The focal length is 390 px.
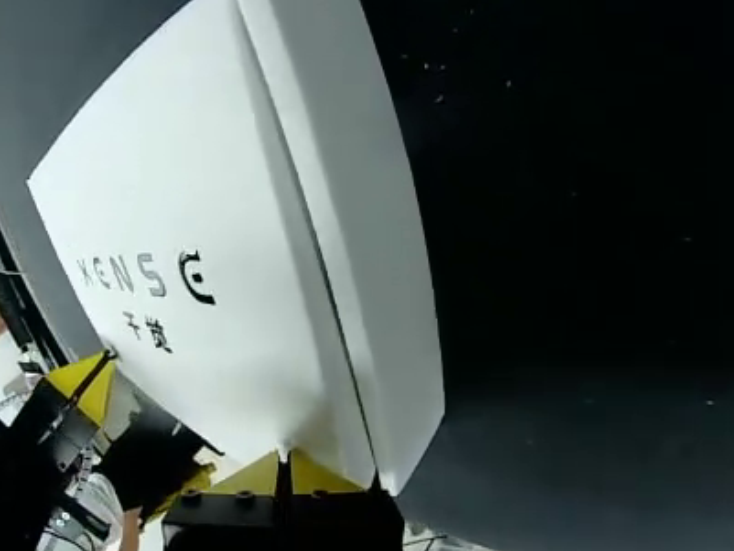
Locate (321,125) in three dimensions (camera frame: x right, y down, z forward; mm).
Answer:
(-7, -27, 64)

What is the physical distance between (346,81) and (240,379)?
0.271 ft

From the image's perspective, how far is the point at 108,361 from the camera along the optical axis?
0.17 m

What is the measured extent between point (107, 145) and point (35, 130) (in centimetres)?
23.8

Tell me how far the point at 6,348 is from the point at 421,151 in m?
3.54

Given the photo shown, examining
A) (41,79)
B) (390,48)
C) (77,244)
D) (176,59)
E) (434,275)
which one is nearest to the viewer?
(176,59)

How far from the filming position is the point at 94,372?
166 millimetres

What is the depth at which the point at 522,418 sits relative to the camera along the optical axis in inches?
4.39

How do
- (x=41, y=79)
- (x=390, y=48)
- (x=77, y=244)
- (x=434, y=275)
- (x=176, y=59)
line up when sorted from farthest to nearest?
(x=41, y=79)
(x=77, y=244)
(x=434, y=275)
(x=390, y=48)
(x=176, y=59)

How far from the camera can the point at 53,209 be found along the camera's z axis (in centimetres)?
13.4

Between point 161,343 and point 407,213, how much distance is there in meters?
0.10

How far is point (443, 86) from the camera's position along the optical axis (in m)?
0.08

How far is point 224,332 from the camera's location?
96mm

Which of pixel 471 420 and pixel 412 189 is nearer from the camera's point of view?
pixel 412 189

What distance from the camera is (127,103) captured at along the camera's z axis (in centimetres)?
7.6

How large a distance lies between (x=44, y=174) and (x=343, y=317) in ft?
0.51

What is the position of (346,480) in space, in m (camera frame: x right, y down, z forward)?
(-0.003, 0.052, 0.088)

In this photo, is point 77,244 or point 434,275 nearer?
point 434,275

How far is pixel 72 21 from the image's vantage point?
0.429ft

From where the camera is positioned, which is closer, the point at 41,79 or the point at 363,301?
the point at 363,301

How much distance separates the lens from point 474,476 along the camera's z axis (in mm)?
134

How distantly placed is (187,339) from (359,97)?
0.09 m

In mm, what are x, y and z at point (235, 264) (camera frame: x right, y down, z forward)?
(-29, -3, 81)
